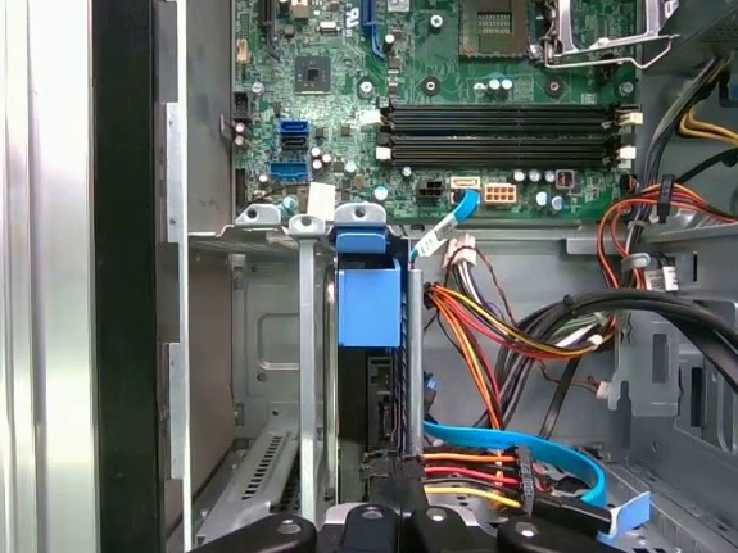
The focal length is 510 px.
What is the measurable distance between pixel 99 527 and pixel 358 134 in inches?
9.71

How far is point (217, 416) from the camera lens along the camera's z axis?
27.8 cm

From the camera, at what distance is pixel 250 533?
10.5cm

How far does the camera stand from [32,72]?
0.330m

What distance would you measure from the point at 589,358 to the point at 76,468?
35.3 cm

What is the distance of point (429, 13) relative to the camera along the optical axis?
12.57 inches

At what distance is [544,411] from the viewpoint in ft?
1.089

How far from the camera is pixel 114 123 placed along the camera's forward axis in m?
0.157

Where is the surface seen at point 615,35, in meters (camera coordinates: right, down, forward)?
(0.153, -0.150, 0.320)

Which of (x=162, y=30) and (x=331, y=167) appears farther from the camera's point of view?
(x=331, y=167)

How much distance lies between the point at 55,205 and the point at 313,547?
31.7 cm

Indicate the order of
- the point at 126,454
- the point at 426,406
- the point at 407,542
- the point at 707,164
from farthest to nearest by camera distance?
1. the point at 707,164
2. the point at 426,406
3. the point at 126,454
4. the point at 407,542

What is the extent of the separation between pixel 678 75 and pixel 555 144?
9.8cm

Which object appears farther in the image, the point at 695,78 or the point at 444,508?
the point at 695,78

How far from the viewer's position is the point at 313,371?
0.177m

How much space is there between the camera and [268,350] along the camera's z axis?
0.331 m

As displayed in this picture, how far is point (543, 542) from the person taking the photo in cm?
10.6

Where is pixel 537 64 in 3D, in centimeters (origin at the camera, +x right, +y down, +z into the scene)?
(10.4, -13.1, 31.7)

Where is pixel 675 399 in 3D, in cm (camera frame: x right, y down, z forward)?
(16.7, 6.7, 27.7)

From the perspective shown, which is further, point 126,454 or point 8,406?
point 8,406

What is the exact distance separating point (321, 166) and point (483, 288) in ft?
0.422

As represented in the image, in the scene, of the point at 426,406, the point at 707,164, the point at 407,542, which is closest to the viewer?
the point at 407,542

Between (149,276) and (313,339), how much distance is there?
0.190ft
